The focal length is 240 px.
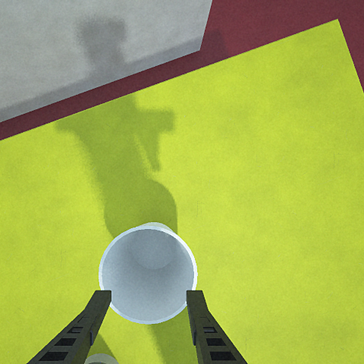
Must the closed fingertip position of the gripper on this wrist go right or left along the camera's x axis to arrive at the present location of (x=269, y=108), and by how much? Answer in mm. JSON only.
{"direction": "right", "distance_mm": 134}

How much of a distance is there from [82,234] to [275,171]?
26.6cm

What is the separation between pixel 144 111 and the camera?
310 millimetres

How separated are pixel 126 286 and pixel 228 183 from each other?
0.577ft

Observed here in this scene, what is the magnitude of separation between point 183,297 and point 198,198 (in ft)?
0.409

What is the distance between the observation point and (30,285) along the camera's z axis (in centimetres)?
30.3

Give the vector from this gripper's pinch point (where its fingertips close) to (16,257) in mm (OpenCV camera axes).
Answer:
(-197, 32, 160)

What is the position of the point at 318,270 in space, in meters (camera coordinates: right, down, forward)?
(0.178, 0.117, 0.327)

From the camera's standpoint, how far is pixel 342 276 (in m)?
0.329

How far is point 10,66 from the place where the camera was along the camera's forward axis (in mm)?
620

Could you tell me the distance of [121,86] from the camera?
3.034ft

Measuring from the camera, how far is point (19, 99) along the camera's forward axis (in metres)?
0.794

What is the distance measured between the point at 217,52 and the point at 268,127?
765 mm

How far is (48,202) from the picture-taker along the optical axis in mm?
303

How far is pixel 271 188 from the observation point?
322 mm

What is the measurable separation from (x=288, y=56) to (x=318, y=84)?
5.3 cm

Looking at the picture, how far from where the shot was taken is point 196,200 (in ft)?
1.035

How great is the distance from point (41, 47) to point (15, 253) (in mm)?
555

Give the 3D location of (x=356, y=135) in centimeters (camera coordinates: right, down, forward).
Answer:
(22.7, -6.1, 32.8)

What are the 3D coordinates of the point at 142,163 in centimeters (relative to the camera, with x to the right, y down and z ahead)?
(-5.3, -2.4, 31.1)
